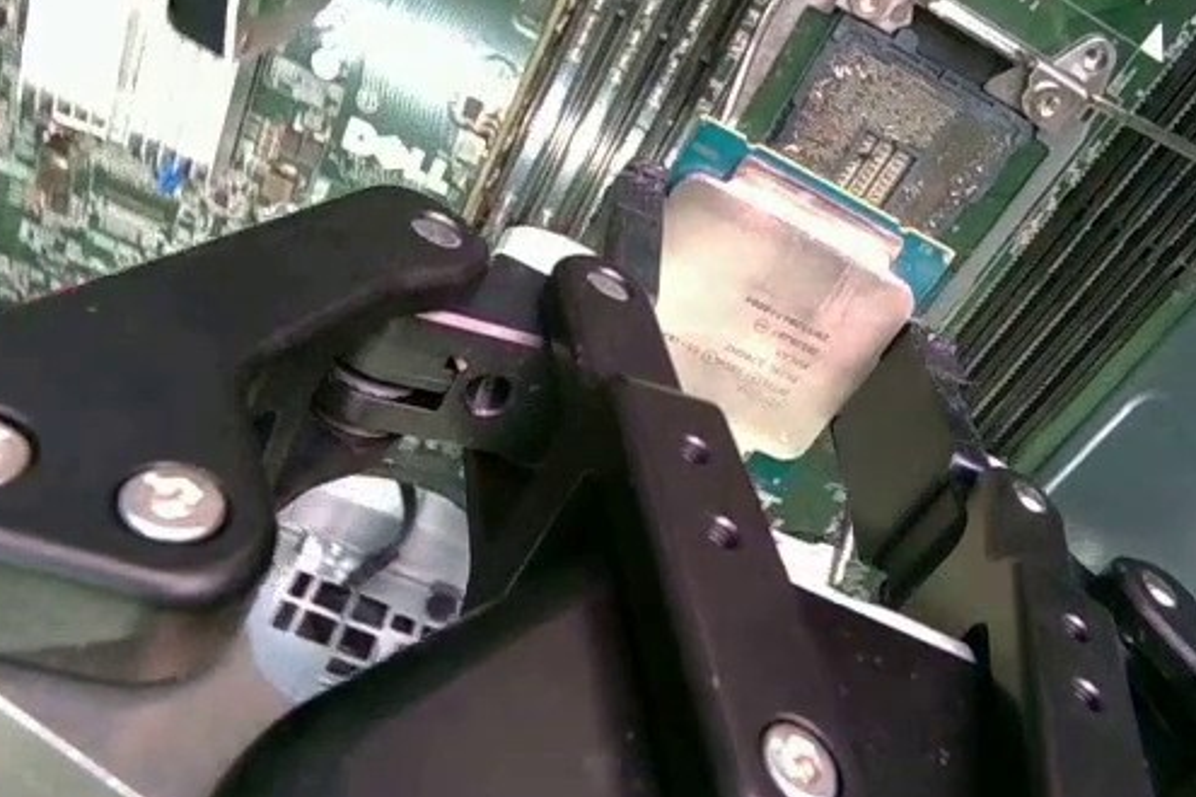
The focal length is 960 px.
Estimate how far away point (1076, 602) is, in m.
0.10
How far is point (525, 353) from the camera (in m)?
0.10
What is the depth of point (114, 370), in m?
0.07
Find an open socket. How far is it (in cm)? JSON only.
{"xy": [921, 119], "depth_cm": 21.6}
